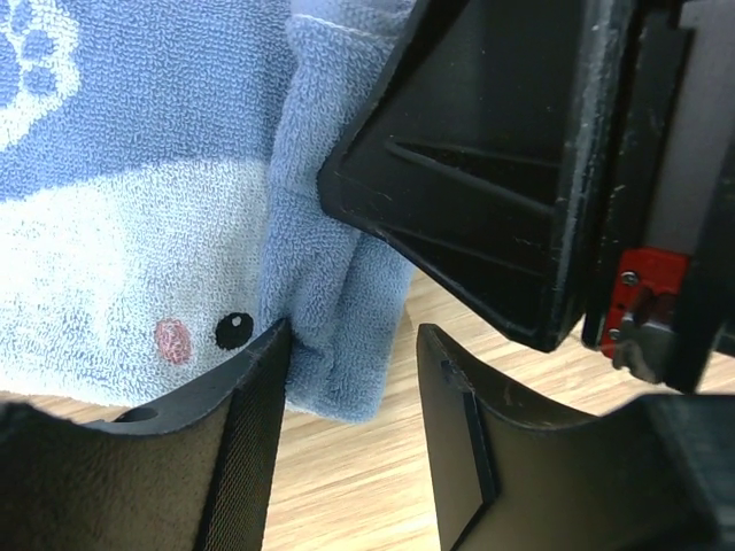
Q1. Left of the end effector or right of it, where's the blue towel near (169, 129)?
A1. Left.

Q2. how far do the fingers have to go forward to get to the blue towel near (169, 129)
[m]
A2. 0.027 m.

